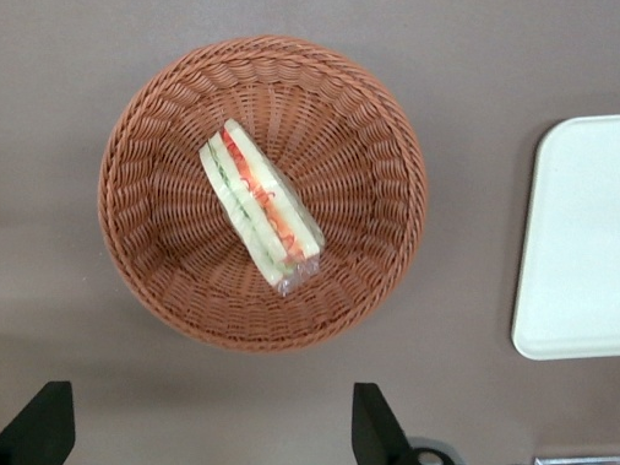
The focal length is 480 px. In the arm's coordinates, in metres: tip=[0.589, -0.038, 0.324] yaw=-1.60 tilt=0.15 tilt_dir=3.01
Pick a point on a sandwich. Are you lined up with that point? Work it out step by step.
Sandwich: at (260, 207)
Going straight down, the gripper lands at: (239, 209)
Error right in the image ~ 0.016 m
Error up in the image ~ 0.002 m
Image right, in the arm's axes = (cos(yaw), sin(yaw)) = (cos(-1.60), sin(-1.60)) = (-0.029, -1.000)
Image up, in the arm's axes = (-sin(yaw), cos(yaw)) = (1.000, -0.029)
Move = error right * image right + error up * image up = 0.016 * (-0.029, -1.000) + 0.002 * (1.000, -0.029) = (0.002, -0.016) m
Goal = tip + move = (0.589, -0.038) + (0.002, -0.016) = (0.591, -0.054) m
Length of the move = sqrt(0.002**2 + (-0.016)**2) = 0.016 m
Lined up (within 0.02 m)? 0.016 < 0.02, so yes
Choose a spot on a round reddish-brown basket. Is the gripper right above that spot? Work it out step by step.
Round reddish-brown basket: at (145, 243)
Going straight down, the gripper lands at: (239, 209)
Error right in the image ~ -0.096 m
Error up in the image ~ -0.051 m
Image right, in the arm's axes = (cos(yaw), sin(yaw)) = (cos(-1.60), sin(-1.60)) = (-0.029, -1.000)
Image up, in the arm's axes = (-sin(yaw), cos(yaw)) = (1.000, -0.029)
Move = error right * image right + error up * image up = -0.096 * (-0.029, -1.000) + (-0.051) * (1.000, -0.029) = (-0.048, 0.097) m
Goal = tip + move = (0.589, -0.038) + (-0.048, 0.097) = (0.541, 0.059) m
Length of the move = sqrt((-0.048)**2 + 0.097**2) = 0.108 m
Lined up (within 0.02 m)? 0.108 >= 0.02, so no
